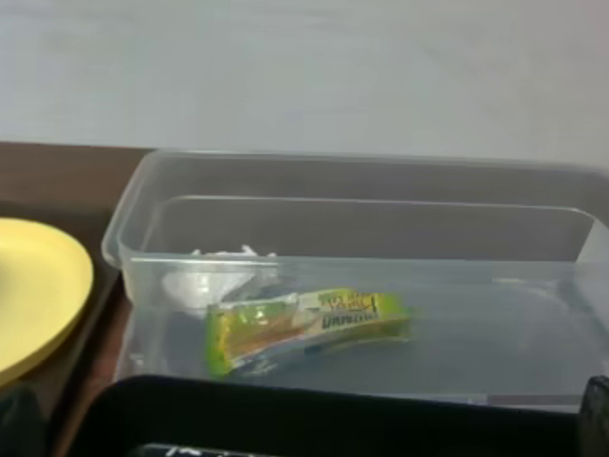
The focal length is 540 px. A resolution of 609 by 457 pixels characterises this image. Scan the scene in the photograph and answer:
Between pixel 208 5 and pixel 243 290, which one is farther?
pixel 208 5

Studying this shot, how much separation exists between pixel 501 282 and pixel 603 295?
2.50 inches

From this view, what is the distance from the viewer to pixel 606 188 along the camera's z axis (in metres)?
0.361

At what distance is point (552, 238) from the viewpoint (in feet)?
1.296

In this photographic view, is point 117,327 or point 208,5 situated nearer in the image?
point 117,327

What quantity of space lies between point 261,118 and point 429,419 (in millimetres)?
406

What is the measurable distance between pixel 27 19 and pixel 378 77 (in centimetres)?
35.9

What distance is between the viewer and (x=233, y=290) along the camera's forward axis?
287 millimetres

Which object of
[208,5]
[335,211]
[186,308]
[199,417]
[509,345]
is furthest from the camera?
[208,5]

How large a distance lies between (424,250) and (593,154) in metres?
0.344

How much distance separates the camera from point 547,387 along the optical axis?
12.83 inches

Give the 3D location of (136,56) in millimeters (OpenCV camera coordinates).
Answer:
(-173, -177, 556)

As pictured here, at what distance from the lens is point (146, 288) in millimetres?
271

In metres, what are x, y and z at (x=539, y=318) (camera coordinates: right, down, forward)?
(0.136, 0.052, 0.314)

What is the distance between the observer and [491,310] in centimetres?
30.9

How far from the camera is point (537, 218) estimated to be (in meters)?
0.387

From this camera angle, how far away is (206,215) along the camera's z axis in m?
0.366

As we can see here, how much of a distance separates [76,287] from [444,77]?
417mm

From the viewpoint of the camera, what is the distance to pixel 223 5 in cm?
53.3

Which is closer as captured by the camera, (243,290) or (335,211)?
(243,290)

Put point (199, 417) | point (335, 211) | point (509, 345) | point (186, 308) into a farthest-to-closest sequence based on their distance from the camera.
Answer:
point (335, 211) → point (509, 345) → point (186, 308) → point (199, 417)

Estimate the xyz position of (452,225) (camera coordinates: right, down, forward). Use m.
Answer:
(0.106, -0.002, 0.389)

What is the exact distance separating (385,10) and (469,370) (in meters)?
0.368
